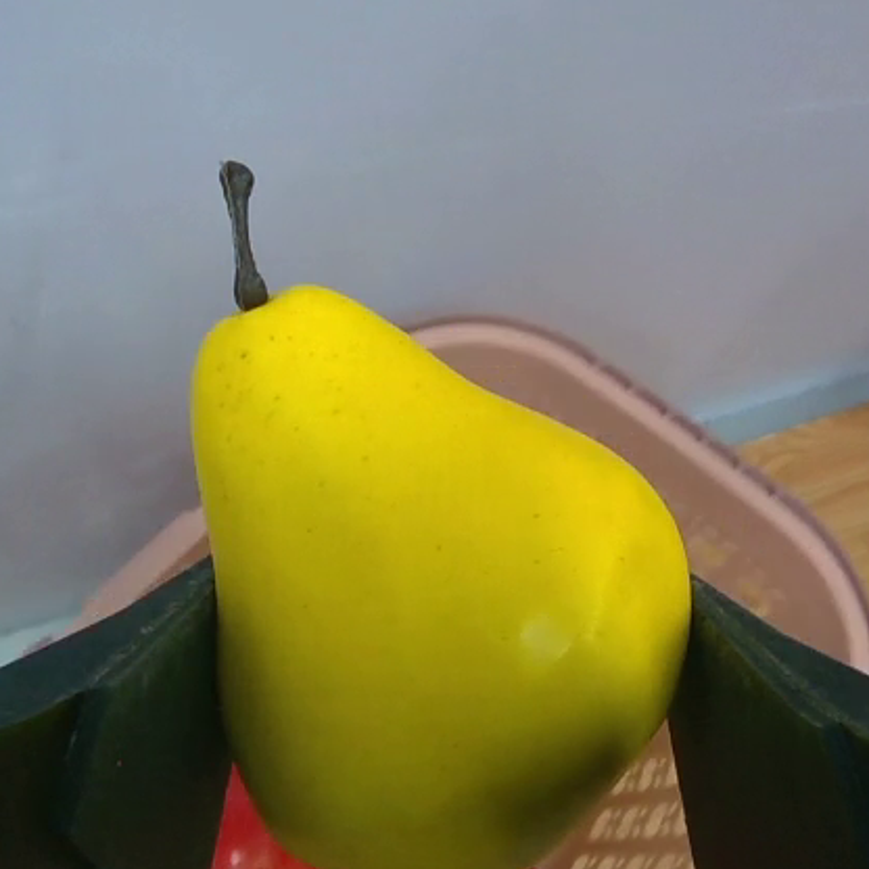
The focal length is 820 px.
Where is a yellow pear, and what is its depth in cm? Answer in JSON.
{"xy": [439, 592], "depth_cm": 10.0}
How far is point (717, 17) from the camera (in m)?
0.225
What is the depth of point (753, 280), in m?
0.380
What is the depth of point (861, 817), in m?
0.071
